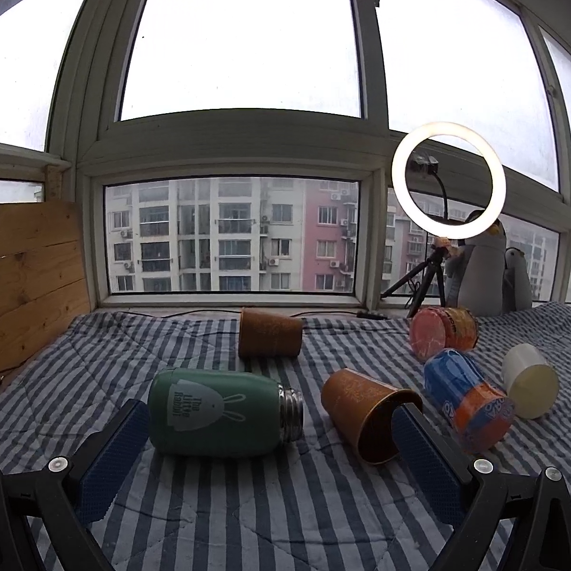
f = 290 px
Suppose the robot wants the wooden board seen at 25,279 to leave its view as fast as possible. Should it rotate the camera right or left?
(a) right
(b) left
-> a
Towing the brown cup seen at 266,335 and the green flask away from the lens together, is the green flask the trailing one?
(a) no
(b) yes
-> b
